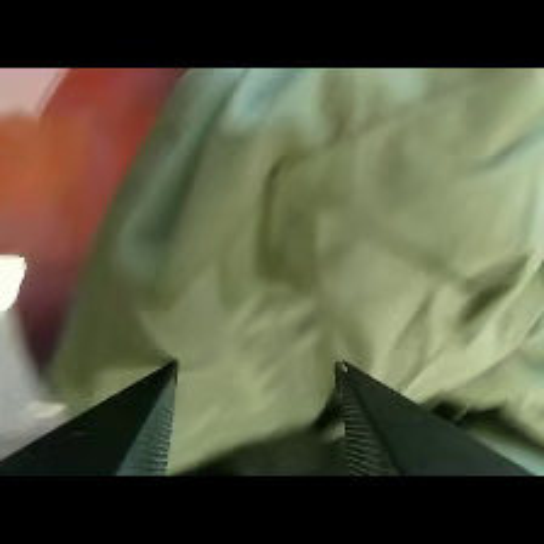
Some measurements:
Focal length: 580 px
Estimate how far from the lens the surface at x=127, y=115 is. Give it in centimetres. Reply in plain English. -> 19.2 cm or so.
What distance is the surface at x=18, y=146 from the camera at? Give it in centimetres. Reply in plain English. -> About 17.7 cm from the camera.
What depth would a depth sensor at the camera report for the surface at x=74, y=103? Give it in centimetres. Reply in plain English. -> It's roughly 18.1 cm from the lens.
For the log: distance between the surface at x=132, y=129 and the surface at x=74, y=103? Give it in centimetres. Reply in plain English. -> It's about 2.1 cm.
